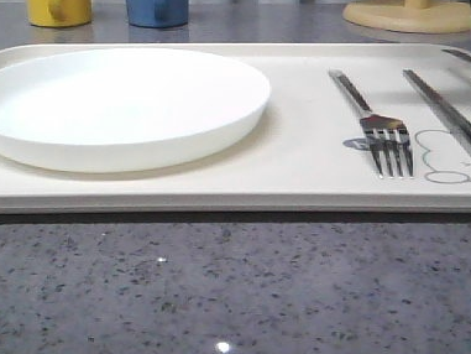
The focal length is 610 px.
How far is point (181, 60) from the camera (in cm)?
45.0
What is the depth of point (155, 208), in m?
0.265
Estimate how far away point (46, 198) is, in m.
0.261
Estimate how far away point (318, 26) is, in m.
0.807
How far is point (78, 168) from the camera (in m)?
0.298
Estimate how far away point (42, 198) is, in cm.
26.1
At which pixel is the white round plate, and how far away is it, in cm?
(37, 100), 41.3 cm
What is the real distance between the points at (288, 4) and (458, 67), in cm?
32.8
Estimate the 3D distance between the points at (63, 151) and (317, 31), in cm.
58.5
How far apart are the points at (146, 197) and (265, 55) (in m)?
0.271
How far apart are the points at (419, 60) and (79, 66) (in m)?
0.273
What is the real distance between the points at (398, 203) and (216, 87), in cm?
20.0
